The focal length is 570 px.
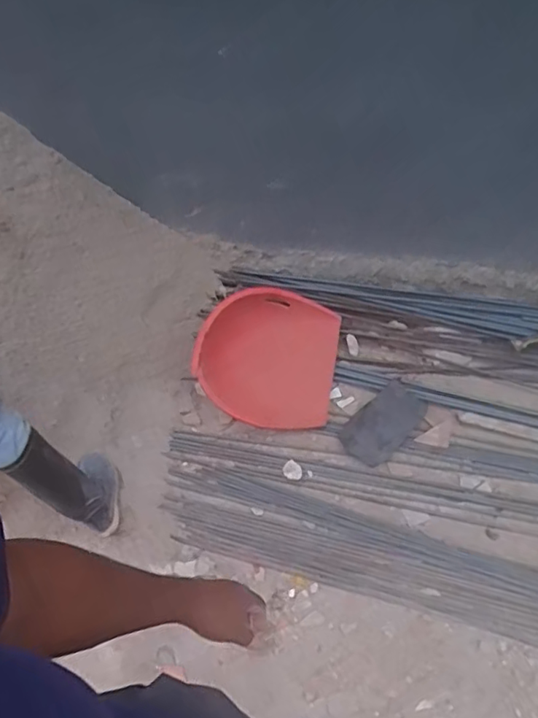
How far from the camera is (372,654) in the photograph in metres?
1.362

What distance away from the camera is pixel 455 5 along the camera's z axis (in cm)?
146.1

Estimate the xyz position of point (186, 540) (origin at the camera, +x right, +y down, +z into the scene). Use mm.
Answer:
(-228, 504, 1576)

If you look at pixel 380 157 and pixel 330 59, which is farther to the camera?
pixel 380 157

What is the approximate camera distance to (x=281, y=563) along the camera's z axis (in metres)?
1.526

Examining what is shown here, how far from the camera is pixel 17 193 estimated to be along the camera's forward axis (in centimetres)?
171.8

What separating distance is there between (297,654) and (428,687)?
0.311 meters

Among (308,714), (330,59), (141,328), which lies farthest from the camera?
(141,328)

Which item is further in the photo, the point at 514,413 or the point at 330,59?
the point at 514,413

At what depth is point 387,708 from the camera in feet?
4.248

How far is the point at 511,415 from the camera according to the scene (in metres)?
1.717

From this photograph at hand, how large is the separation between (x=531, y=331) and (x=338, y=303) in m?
0.617

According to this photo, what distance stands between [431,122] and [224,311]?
2.779ft

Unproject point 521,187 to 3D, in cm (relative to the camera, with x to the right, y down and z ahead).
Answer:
(76.9, -52.3, 172.6)

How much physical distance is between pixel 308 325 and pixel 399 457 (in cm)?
52.0

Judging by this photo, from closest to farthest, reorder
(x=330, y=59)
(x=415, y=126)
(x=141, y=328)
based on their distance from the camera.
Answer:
1. (x=330, y=59)
2. (x=415, y=126)
3. (x=141, y=328)

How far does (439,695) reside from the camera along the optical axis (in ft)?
4.259

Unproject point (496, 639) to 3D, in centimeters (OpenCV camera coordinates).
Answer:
(54.1, 66.8, 135.0)

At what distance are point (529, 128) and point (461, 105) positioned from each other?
215 millimetres

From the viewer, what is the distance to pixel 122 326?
6.075 ft

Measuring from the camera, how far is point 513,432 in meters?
1.672

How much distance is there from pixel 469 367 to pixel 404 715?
39.68 inches

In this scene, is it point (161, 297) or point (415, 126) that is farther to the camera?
point (161, 297)
